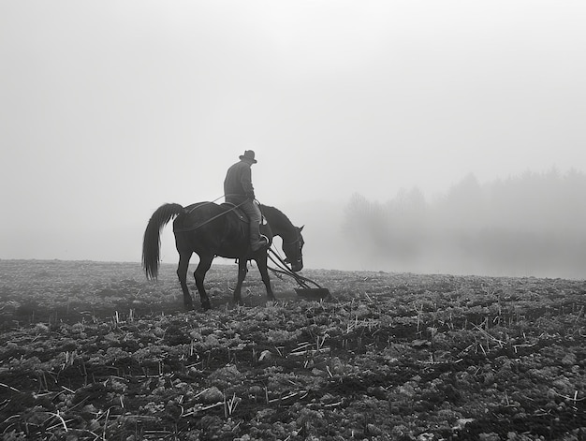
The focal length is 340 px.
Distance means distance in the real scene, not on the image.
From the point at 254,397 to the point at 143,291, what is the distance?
7.39 m

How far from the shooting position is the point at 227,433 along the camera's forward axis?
3.06 m

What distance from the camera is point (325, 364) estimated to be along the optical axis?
14.6 ft

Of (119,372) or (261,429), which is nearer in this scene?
(261,429)

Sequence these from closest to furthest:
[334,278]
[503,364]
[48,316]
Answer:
1. [503,364]
2. [48,316]
3. [334,278]

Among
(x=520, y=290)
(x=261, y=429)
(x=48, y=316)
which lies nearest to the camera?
(x=261, y=429)

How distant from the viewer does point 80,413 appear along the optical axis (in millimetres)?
3361

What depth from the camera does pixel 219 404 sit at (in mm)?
3496

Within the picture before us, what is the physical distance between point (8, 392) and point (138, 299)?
5.22 metres

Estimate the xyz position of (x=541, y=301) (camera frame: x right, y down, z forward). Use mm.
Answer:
(5215, 1709, 7215)

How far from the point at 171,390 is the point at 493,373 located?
144 inches

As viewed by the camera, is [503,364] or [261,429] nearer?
[261,429]

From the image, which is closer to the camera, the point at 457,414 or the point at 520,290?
the point at 457,414

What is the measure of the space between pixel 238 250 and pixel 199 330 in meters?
3.19

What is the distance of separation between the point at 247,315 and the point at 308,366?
262 cm

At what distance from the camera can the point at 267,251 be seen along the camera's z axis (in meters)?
9.38

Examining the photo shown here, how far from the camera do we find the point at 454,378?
3.89 m

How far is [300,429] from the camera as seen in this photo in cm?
308

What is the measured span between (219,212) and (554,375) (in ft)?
22.1

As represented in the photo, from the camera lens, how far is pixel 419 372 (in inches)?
162

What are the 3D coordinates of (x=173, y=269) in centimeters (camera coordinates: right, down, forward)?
(-635, 259, 1830)

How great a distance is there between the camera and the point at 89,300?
862 cm

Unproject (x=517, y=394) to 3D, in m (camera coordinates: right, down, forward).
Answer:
(2.28, 1.77, 3.49)
